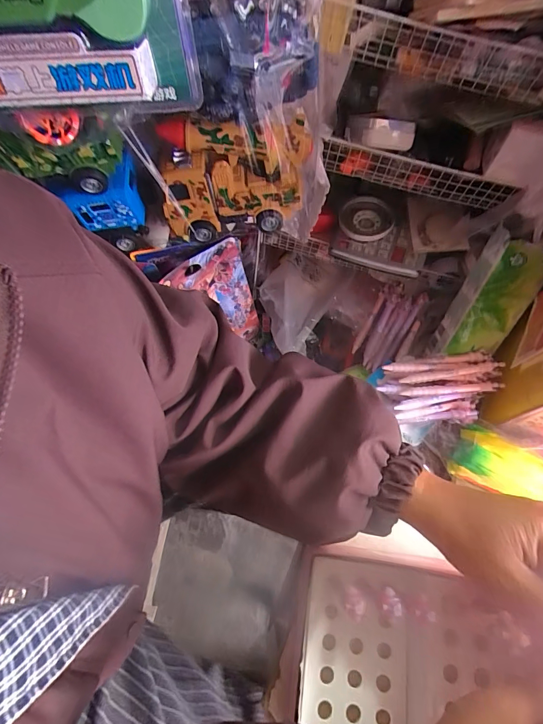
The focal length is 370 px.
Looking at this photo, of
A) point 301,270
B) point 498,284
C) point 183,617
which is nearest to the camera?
point 498,284

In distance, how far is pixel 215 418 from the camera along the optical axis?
0.977 feet

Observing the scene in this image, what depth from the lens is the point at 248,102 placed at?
11.46 inches

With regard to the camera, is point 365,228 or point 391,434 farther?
point 365,228

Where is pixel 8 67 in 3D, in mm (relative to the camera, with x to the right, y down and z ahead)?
(-148, -166, 211)

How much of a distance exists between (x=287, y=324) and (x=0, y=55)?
0.49 meters

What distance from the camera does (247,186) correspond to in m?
0.38

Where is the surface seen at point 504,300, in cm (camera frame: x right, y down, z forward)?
(30.5, -8.1, 48.9)

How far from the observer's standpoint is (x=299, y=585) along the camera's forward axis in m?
0.58

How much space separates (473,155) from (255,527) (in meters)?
0.77

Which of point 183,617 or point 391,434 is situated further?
point 183,617

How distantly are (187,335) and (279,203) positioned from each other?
19.4 centimetres

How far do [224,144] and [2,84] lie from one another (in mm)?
176

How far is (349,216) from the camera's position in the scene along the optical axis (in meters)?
0.56

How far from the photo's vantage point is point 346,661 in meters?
0.34

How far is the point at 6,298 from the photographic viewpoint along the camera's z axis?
15.7 centimetres

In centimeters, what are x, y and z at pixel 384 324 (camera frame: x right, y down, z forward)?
(18.7, -6.2, 61.9)

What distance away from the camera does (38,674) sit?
17.4 cm

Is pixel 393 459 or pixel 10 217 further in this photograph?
pixel 393 459

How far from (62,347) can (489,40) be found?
0.44 meters

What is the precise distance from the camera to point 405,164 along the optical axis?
443 millimetres

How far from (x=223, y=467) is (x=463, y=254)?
505 millimetres

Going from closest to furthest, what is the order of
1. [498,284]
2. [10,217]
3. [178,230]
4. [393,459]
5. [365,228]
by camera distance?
1. [10,217]
2. [393,459]
3. [178,230]
4. [498,284]
5. [365,228]
